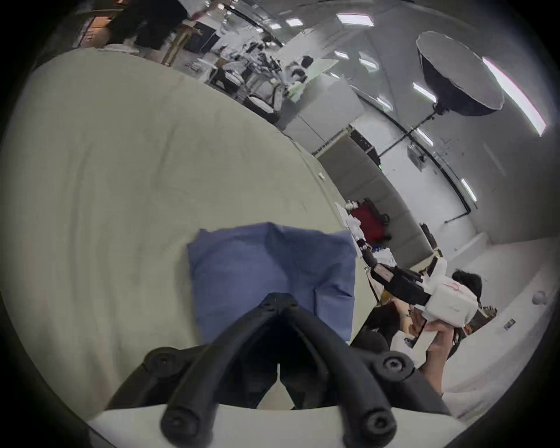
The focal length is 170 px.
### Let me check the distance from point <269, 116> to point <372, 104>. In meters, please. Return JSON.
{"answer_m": 6.872}

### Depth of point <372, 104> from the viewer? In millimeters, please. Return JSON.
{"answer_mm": 5758}

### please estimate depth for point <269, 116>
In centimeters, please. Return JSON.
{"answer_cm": 245.3}

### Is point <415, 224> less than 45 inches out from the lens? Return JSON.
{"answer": true}

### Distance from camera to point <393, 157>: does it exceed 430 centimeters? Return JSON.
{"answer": true}

